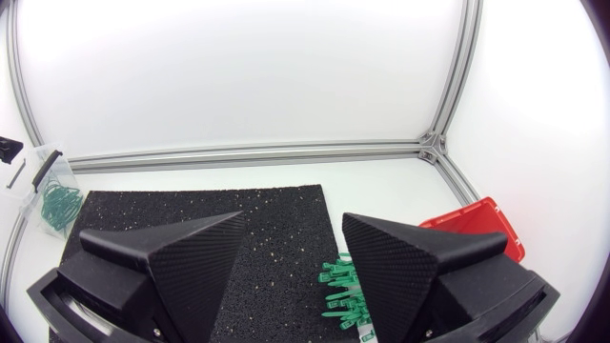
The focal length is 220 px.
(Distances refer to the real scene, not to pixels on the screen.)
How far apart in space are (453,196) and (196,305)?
0.581 meters

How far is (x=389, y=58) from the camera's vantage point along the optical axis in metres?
0.409

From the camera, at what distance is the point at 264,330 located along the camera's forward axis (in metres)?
0.227

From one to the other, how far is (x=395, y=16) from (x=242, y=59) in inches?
12.96

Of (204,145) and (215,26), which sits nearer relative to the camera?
(215,26)

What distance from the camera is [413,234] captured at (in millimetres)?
62

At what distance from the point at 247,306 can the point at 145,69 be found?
1.583 ft

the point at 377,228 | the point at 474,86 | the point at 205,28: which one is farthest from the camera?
the point at 474,86

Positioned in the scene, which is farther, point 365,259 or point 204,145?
point 204,145

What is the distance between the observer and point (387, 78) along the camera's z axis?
1.449 ft

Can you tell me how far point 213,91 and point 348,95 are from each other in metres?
0.295

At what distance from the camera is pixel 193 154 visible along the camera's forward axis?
0.468 meters

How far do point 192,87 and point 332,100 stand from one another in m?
0.307

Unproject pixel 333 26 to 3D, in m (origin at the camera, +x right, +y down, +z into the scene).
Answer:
(0.071, -0.260, 0.357)

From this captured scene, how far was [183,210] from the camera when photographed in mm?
373

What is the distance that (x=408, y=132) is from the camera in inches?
21.75

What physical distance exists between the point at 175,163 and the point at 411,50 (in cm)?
61.6

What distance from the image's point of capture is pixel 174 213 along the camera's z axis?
364 millimetres

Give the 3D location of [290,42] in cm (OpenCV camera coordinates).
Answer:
(-1.1, -22.7, 37.1)

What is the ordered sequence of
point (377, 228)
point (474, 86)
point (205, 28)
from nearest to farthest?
point (377, 228) < point (205, 28) < point (474, 86)

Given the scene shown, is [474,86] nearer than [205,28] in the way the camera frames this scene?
No

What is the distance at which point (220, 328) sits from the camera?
221 millimetres

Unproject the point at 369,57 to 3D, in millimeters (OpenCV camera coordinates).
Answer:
(156, -219, 406)
